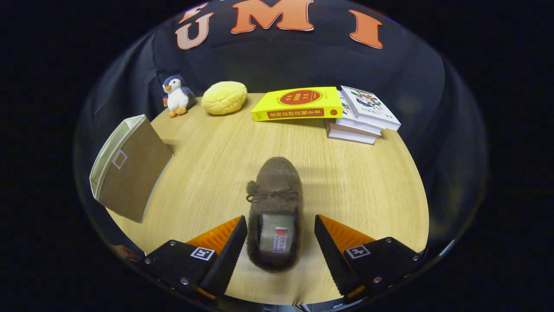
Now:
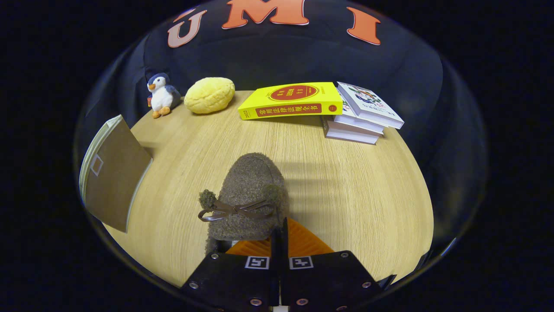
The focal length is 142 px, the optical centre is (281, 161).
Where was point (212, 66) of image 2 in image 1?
[222, 69]
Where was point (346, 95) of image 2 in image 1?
[348, 99]
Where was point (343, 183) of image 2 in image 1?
[340, 177]
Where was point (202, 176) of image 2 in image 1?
[221, 169]
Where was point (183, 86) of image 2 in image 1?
[195, 87]
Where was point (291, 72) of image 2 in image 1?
[298, 76]
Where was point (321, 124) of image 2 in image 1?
[324, 125]
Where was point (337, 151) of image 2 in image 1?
[338, 149]
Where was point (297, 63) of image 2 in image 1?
[304, 68]
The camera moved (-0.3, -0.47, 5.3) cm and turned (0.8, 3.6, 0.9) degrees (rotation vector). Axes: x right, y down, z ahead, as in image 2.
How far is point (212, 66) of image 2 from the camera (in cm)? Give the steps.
Match in image 1: (222, 69)
Lens distortion: too large to triangulate
Depth by eye ≈ 46.5 cm
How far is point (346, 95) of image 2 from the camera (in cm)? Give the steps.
Match in image 1: (348, 99)
Lens distortion: too large to triangulate
Depth by eye ≈ 33.7 cm
